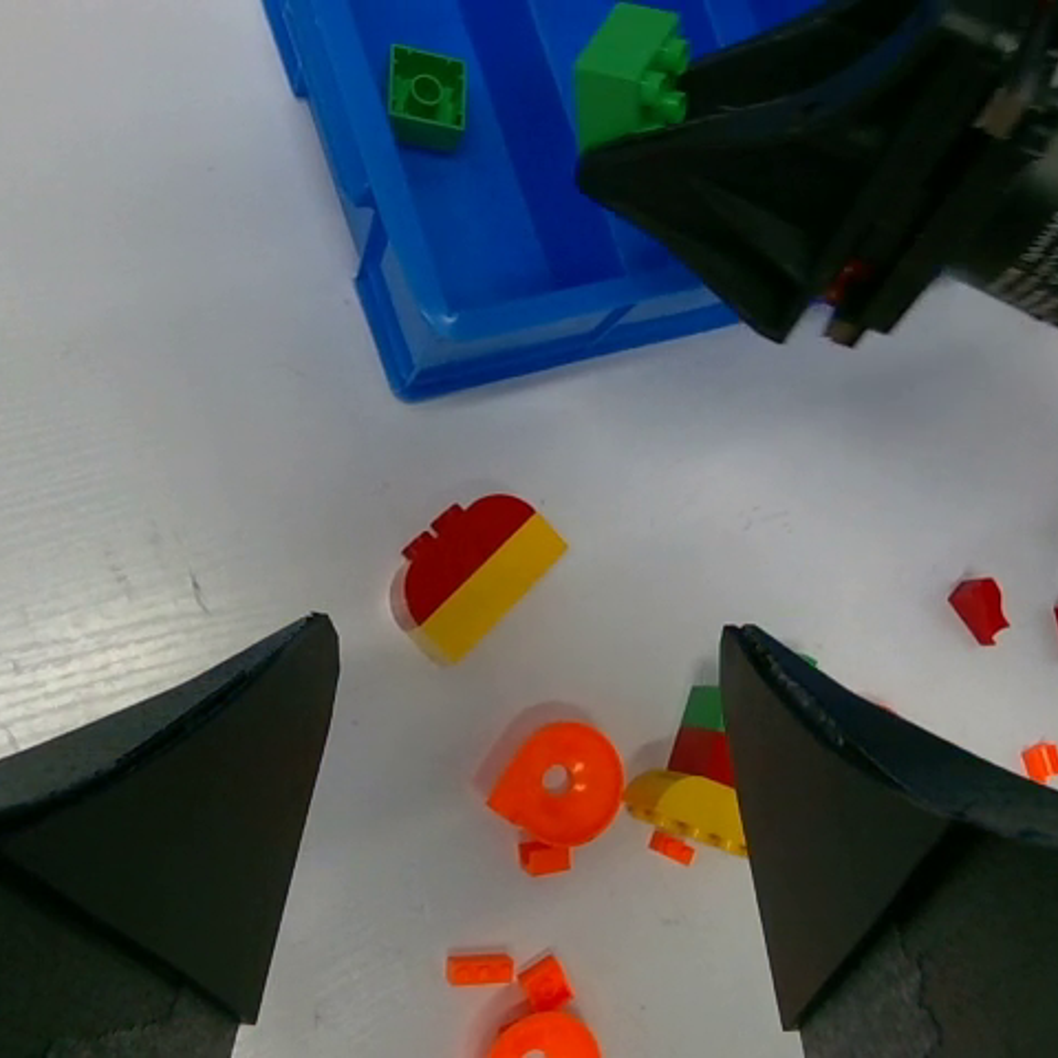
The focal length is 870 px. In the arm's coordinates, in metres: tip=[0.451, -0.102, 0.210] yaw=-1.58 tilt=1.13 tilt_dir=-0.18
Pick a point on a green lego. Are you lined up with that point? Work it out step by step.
Green lego: pixel (426, 82)
Spot straight below the gripper: (366, 682)
Error right in the picture ≈ 0.005 m
Error up in the picture ≈ 0.244 m
Picture right, in the arm's axes = (cos(yaw), sin(yaw)) = (cos(-1.58), sin(-1.58)) = (-0.009, -1.000)
Picture up, in the arm's axes = (-sin(yaw), cos(yaw)) = (1.000, -0.009)
Move = error right · picture right + error up · picture up = 0.005 · (-0.009, -1.000) + 0.244 · (1.000, -0.009) = (0.244, -0.007) m
Goal = tip + move = (0.451, -0.102) + (0.244, -0.007) = (0.695, -0.109) m
Distance to move = √(0.244² + (-0.007)²) = 0.244 m
Lined up (within 0.02 m)? 0.244 ≥ 0.02, so no
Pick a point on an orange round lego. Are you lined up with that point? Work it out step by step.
Orange round lego: pixel (558, 792)
Spot straight below the gripper: (366, 682)
Error right in the picture ≈ 0.077 m
Error up in the picture ≈ -0.041 m
Picture right, in the arm's axes = (cos(yaw), sin(yaw)) = (cos(-1.58), sin(-1.58)) = (-0.009, -1.000)
Picture up, in the arm's axes = (-sin(yaw), cos(yaw)) = (1.000, -0.009)
Move = error right · picture right + error up · picture up = 0.077 · (-0.009, -1.000) + (-0.041) · (1.000, -0.009) = (-0.042, -0.077) m
Goal = tip + move = (0.451, -0.102) + (-0.042, -0.077) = (0.409, -0.179) m
Distance to move = √((-0.042)² + (-0.077)²) = 0.088 m
Lined up (within 0.02 m)? 0.088 ≥ 0.02, so no
